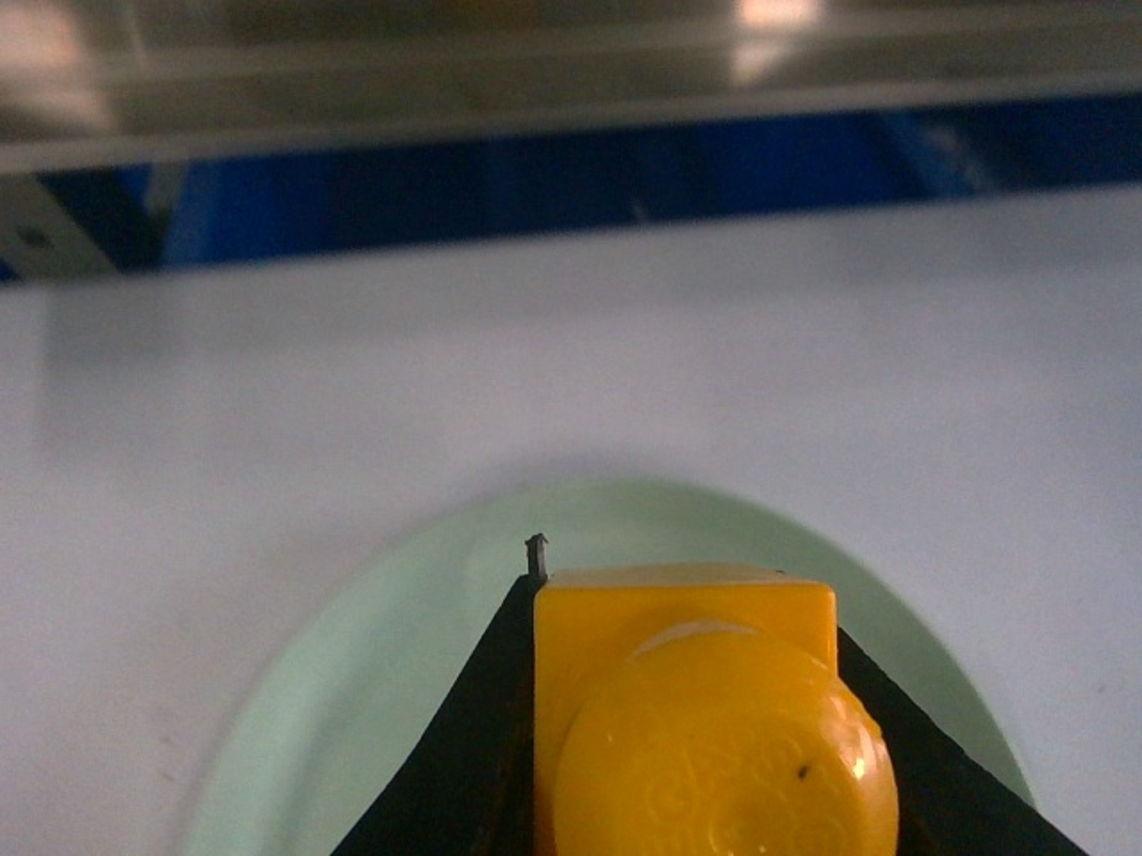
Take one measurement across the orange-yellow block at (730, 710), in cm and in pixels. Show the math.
Physical size ≈ 3.0 cm
Endpoints: (536, 710), (864, 710)
Size in pixels = 864 − 536 = 328 px
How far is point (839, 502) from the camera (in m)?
0.207
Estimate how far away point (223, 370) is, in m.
0.213
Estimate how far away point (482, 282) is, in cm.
23.0
